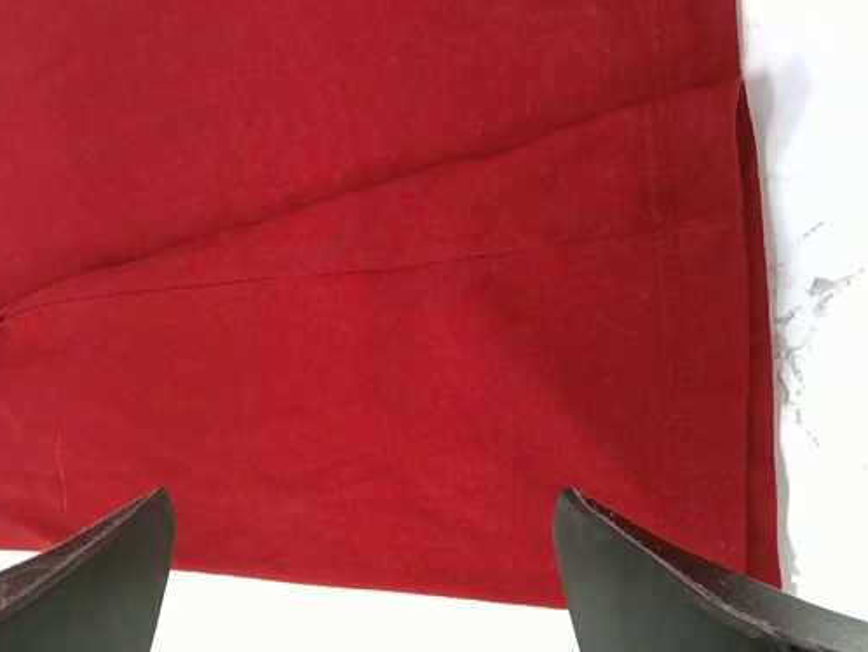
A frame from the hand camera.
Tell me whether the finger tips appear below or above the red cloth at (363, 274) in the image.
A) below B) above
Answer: A)
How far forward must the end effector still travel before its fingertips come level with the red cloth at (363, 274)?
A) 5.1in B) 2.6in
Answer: A)
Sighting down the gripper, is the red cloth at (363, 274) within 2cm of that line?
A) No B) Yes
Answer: A)
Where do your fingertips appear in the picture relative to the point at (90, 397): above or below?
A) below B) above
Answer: A)
